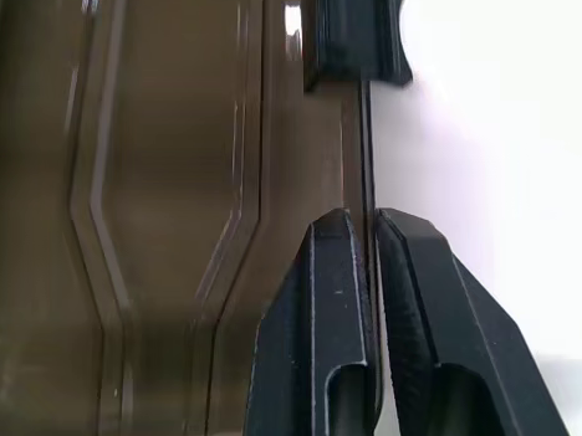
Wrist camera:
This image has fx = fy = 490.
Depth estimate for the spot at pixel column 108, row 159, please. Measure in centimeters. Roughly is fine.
11 cm.
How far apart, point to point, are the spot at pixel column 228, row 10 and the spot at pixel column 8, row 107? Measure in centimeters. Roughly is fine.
6 cm.
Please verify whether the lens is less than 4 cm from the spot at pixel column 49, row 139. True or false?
False.
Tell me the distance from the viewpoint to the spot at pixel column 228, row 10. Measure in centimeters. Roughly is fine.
13 cm.
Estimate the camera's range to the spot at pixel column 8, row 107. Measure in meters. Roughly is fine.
0.11 m.
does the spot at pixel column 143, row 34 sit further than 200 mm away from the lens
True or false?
False.
